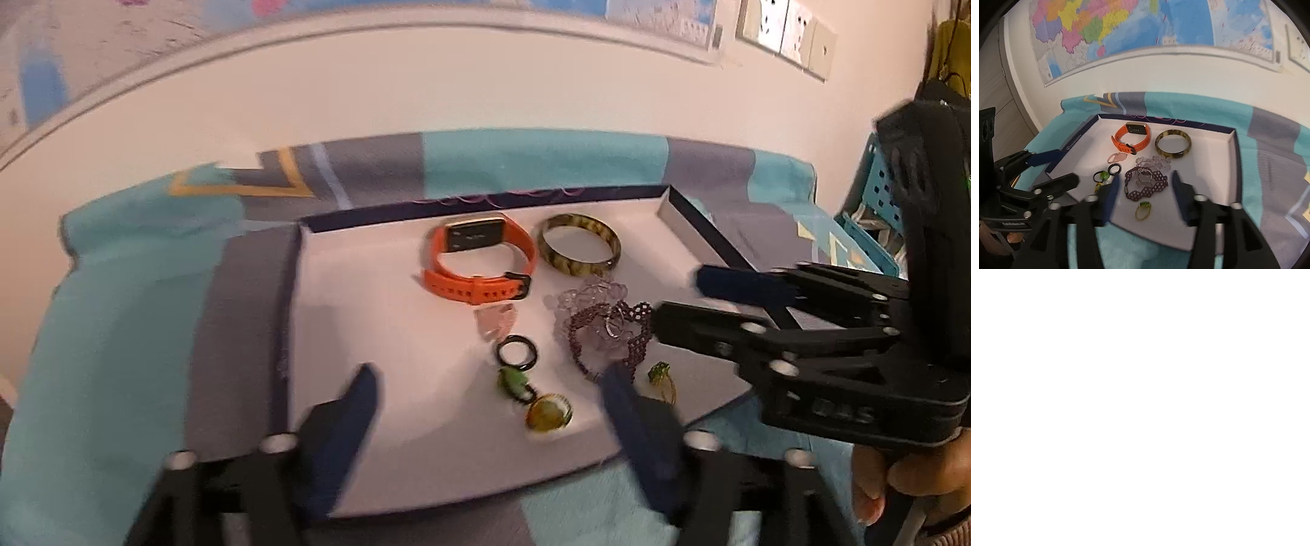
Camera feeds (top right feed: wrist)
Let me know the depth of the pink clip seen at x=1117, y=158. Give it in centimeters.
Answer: Approximately 20.8cm.
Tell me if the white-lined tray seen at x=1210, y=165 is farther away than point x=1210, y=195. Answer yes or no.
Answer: Yes.
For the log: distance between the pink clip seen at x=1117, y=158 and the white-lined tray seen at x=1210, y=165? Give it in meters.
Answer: Approximately 0.149m.
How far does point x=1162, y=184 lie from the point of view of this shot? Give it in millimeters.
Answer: Approximately 157mm.
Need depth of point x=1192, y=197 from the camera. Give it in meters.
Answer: Approximately 0.078m.
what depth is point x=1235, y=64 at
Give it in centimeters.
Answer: Approximately 16.3cm.
